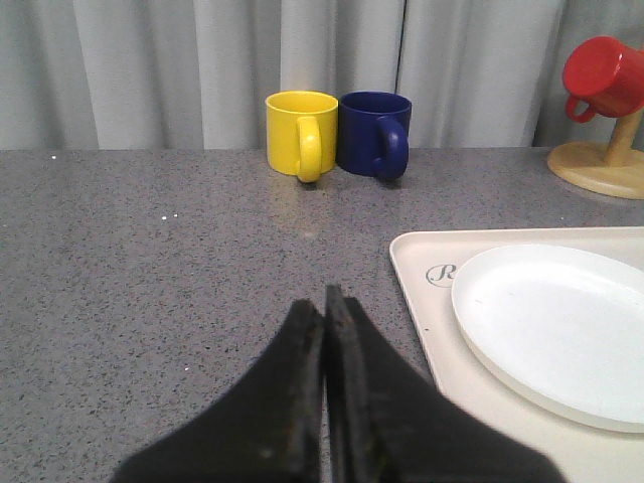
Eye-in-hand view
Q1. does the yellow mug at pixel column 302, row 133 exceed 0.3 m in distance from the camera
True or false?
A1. true

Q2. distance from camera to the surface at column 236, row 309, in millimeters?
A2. 387 mm

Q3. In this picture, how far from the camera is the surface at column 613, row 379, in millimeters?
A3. 333 mm

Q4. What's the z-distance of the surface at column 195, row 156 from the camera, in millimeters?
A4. 645 mm

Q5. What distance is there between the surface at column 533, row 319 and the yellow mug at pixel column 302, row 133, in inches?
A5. 12.0 in

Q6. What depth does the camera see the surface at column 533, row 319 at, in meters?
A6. 0.383 m

